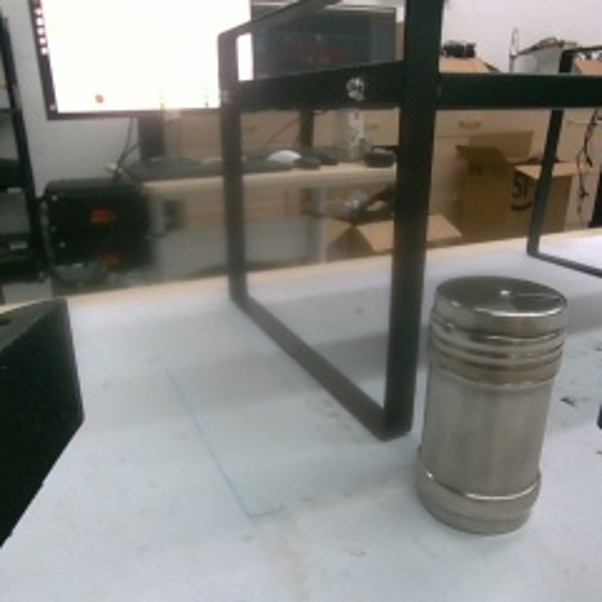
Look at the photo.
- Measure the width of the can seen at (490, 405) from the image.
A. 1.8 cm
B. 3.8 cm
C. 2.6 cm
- B.
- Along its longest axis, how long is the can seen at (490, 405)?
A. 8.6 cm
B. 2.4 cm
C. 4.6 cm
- A.
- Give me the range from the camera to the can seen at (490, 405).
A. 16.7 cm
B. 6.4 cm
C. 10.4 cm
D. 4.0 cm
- A.
